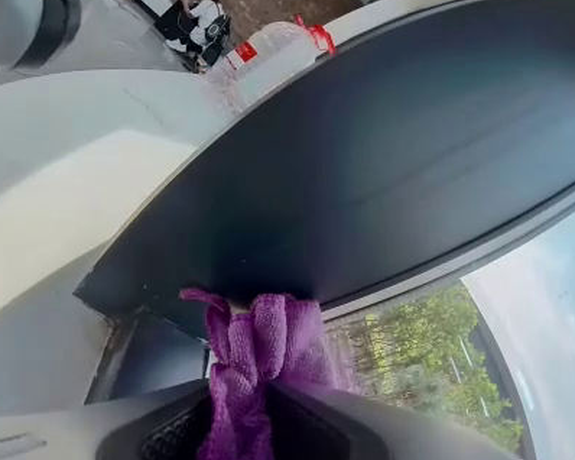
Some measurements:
Query: Looking at this photo, what's the depth of the surface at column 361, row 418?
Result: ~0.058 m
Query: depth from camera for the surface at column 382, row 239
Result: ~0.108 m
Query: What's the distance to the surface at column 400, row 288 from the camera position?
Result: ~0.127 m
Query: What depth does the camera see the surface at column 175, row 210 at?
Result: ~0.092 m
